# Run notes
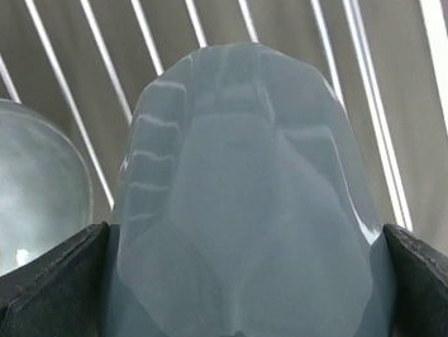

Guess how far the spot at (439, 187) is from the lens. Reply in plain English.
The depth is 30.2 cm.
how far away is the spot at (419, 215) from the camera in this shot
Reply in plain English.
The camera is 30.7 cm from the spot at (419, 215).
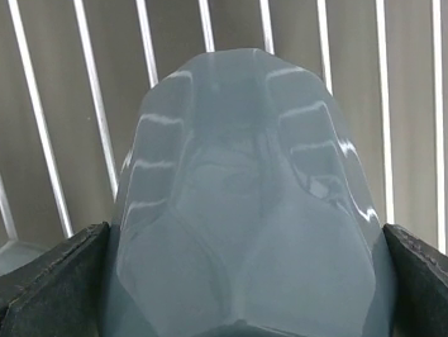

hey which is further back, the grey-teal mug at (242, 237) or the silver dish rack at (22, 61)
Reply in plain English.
It's the silver dish rack.
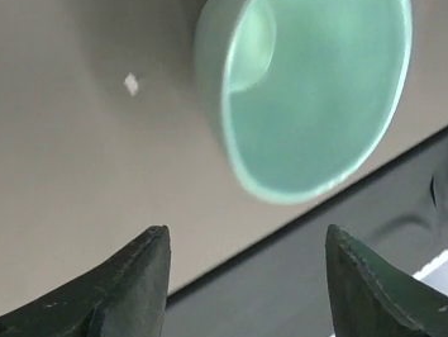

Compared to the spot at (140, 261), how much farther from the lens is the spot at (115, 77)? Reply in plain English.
My estimate is 8.4 cm.
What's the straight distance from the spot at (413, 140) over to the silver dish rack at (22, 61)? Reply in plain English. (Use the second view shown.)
Around 19.4 cm.
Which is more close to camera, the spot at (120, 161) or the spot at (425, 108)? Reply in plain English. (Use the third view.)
It looks like the spot at (120, 161) is nearer.
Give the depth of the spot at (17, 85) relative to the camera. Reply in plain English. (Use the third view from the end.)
Somewhere near 27.8 cm.
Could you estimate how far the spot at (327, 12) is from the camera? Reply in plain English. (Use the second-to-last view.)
23.2 cm or so.
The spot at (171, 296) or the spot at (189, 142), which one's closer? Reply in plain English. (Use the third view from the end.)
That's the spot at (171, 296).
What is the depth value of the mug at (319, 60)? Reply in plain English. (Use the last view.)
Depth: 21.1 cm.
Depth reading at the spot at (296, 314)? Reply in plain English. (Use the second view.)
8.9 cm.
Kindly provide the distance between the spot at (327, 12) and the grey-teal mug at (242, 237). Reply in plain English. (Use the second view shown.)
Looks like 16.6 cm.
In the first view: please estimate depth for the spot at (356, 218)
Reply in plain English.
Looks like 11.7 cm.
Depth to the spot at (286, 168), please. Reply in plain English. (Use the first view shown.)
Around 11.6 cm.
